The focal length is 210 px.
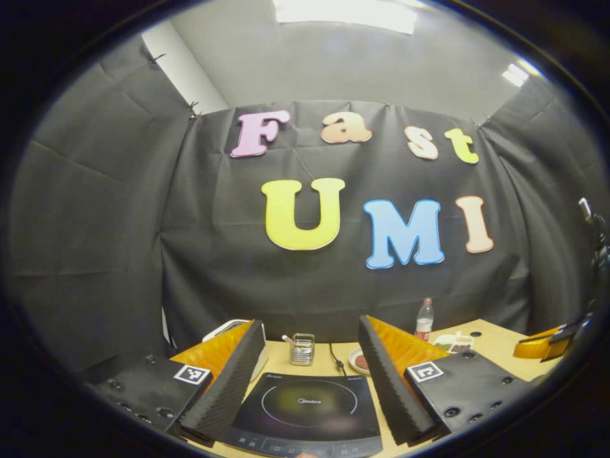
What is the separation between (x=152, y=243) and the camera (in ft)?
2.411

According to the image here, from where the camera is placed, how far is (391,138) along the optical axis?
3.050 ft

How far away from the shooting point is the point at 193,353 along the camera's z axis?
0.275ft

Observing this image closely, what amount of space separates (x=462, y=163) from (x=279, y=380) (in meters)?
1.421

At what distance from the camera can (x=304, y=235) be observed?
2.670 feet

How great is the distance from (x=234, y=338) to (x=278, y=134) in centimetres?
108.9

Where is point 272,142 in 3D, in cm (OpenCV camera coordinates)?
(-17.0, -51.3, 96.1)

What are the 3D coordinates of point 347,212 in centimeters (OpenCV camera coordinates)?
(17.6, -7.7, 83.1)

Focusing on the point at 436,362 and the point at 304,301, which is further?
the point at 304,301

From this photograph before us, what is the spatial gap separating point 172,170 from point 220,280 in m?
0.738

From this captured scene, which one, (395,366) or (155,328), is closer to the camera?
(395,366)

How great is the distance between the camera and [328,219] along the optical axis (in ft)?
2.699

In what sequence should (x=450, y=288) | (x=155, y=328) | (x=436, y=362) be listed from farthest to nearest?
(x=450, y=288) > (x=155, y=328) > (x=436, y=362)

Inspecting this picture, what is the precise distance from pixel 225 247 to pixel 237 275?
0.482ft

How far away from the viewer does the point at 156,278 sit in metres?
0.715

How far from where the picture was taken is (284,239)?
2.668 feet

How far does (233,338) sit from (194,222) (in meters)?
0.867

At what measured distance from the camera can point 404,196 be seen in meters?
0.840

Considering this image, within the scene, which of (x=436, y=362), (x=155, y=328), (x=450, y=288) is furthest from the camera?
(x=450, y=288)

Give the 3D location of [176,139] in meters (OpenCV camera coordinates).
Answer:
(-0.774, -0.618, 0.938)

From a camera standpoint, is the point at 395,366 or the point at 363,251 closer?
the point at 395,366

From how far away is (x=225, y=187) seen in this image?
885 millimetres

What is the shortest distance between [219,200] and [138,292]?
23.67 inches
